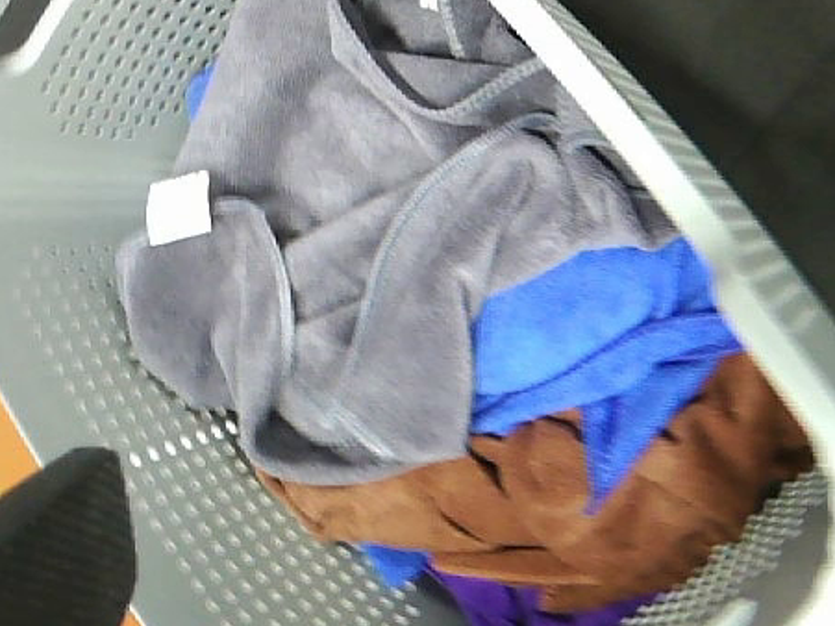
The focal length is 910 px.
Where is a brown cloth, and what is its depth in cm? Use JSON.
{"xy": [497, 515], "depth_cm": 40.7}
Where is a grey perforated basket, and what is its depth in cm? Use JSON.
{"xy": [36, 150], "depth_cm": 46.7}
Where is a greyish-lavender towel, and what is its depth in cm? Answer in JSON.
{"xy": [398, 165], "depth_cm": 41.7}
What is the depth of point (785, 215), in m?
0.401
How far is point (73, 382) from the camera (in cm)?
41.4
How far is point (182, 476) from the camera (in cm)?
41.1
